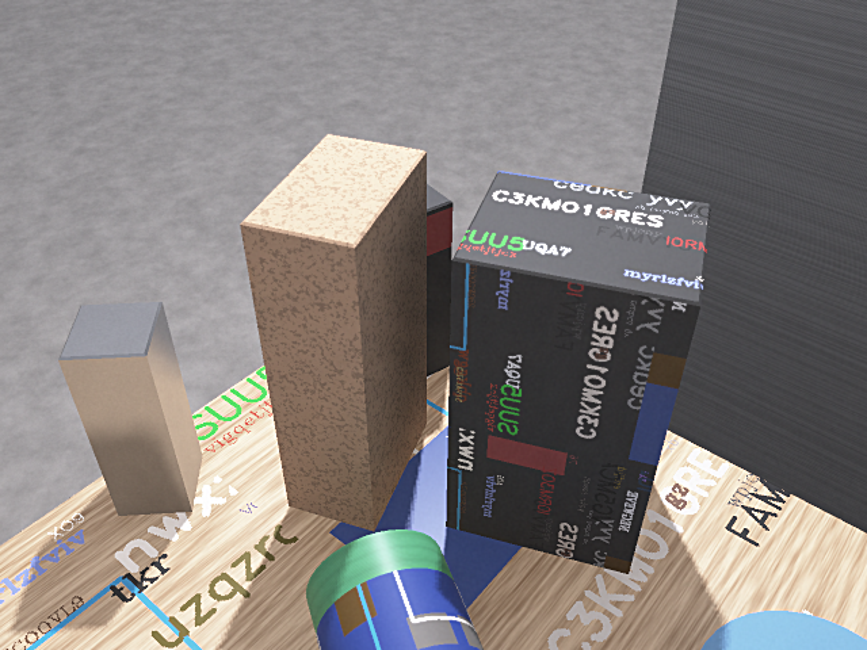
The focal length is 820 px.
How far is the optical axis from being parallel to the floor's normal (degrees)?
50 deg
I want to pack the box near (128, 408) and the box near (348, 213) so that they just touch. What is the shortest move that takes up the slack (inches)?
1.5 inches
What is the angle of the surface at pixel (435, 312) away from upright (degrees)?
0 deg
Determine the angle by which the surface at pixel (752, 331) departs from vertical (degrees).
0 deg
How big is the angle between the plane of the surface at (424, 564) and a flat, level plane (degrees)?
34 deg
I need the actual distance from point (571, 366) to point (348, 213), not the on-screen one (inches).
3.1 inches
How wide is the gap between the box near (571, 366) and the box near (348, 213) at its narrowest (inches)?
0.9 inches
